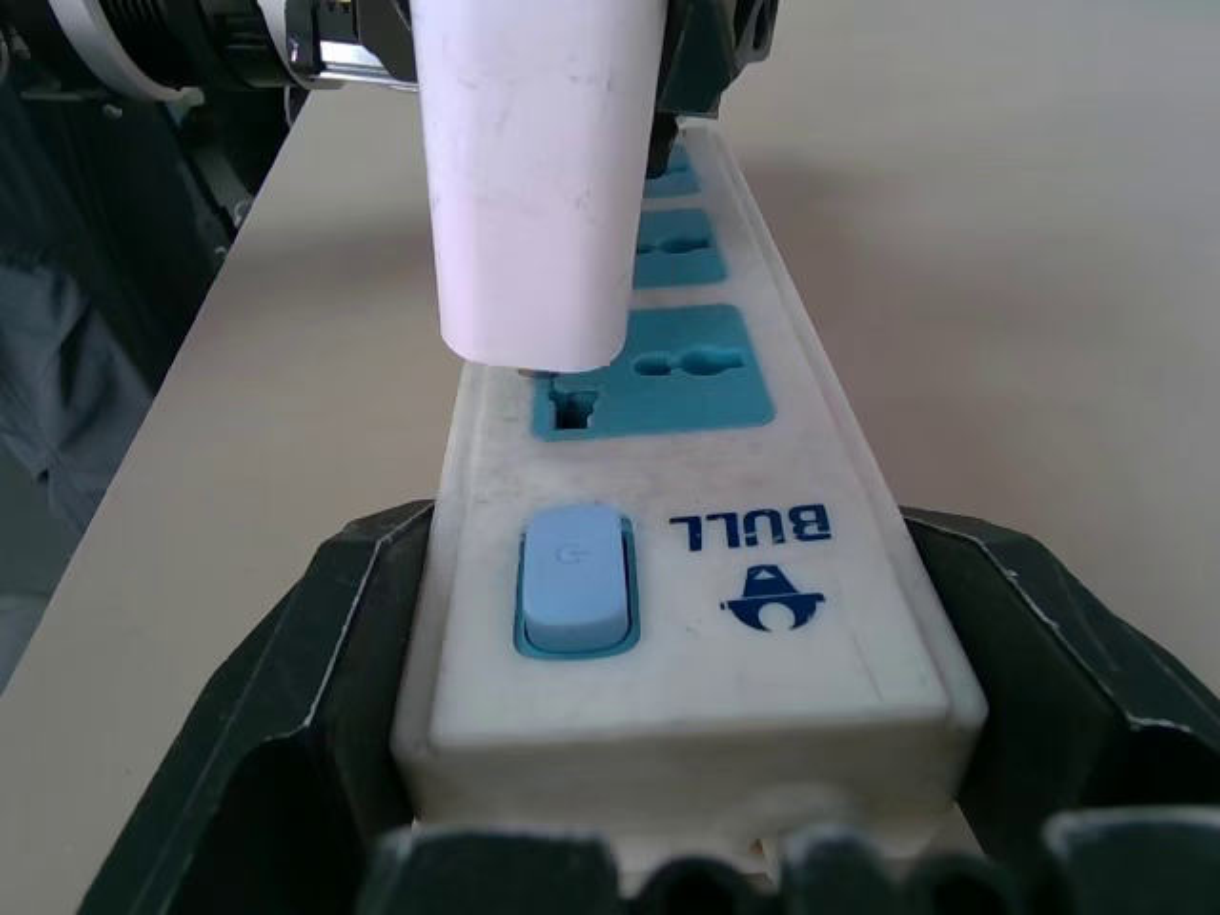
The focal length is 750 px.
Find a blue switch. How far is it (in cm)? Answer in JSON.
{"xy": [574, 609], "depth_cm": 7.3}
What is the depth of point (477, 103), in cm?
7.1
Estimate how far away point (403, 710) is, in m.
0.07
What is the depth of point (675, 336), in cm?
11.2
